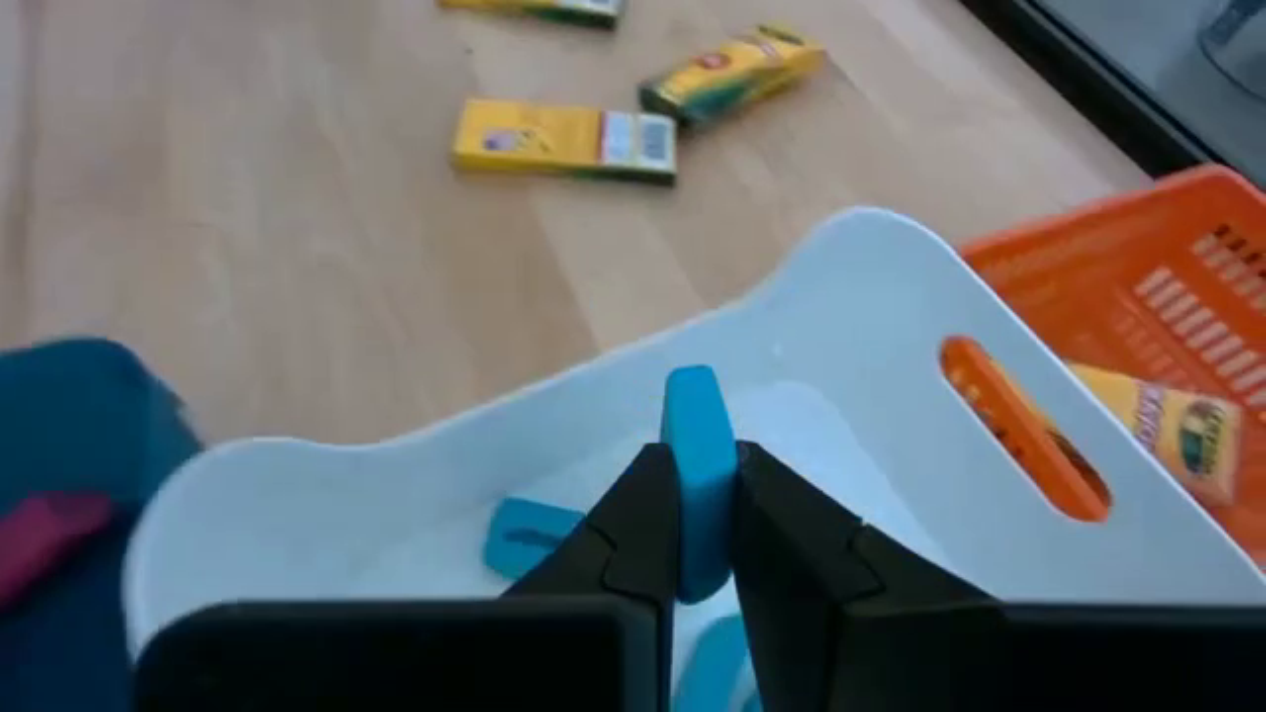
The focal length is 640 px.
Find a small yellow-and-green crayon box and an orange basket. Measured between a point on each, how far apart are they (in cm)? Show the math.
Small yellow-and-green crayon box: pixel (586, 141), depth ≈ 28.1 cm
Orange basket: pixel (1132, 275), depth ≈ 26.4 cm
Difference in the image plane ≈ 23.7 cm
Depth difference = 28.1 − 26.4 = 1.7 cm
Straight-line distance = √(difference in the image plane² + depth difference²) = √(23.7² + 1.7²) = 23.8 cm
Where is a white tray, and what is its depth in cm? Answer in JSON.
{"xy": [287, 517], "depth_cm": 13.8}
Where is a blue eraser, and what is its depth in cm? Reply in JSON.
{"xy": [697, 432], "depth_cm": 10.8}
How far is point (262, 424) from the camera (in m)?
0.211
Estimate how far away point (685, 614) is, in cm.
19.0
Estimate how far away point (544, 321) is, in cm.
24.3
